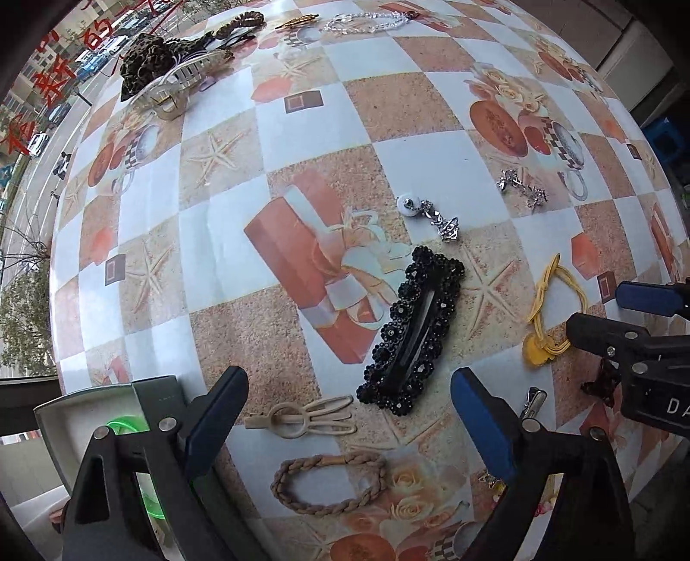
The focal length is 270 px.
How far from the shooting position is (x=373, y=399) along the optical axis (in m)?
0.117

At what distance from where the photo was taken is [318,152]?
0.458 ft

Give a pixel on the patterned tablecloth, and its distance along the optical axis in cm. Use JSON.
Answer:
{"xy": [301, 130], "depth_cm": 14.2}

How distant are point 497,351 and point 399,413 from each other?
0.060 meters

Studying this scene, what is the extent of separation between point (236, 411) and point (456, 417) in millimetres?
107

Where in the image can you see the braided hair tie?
(327, 483)

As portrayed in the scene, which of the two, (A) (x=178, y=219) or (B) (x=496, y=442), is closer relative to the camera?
(B) (x=496, y=442)

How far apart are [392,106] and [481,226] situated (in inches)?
3.85

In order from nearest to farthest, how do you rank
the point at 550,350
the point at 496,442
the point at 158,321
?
the point at 496,442
the point at 550,350
the point at 158,321

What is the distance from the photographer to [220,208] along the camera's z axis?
139mm

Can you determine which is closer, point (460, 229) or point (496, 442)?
point (496, 442)

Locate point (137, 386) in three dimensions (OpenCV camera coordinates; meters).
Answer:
(-0.100, 0.044, 0.092)

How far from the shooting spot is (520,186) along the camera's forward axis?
0.131 m

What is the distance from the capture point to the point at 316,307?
13.0 centimetres

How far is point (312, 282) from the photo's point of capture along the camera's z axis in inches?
5.16

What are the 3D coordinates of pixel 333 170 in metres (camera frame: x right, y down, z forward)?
(-0.008, -0.069, 0.137)

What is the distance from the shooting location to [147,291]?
0.136 meters

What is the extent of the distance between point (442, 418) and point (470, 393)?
0.038 meters

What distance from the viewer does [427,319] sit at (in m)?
0.119
